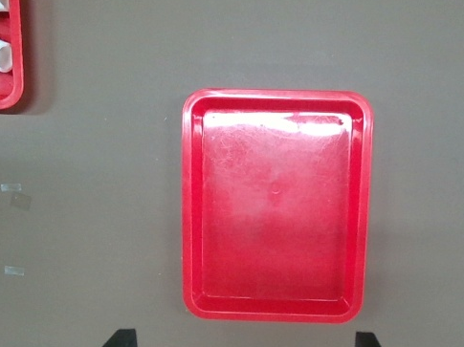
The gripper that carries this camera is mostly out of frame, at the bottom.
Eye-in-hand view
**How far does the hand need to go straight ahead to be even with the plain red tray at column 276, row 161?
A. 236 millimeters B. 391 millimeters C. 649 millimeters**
B. 391 millimeters

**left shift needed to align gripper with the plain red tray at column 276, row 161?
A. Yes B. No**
B. No

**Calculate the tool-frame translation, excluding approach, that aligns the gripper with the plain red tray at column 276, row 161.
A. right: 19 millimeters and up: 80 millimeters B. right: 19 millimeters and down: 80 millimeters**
A. right: 19 millimeters and up: 80 millimeters

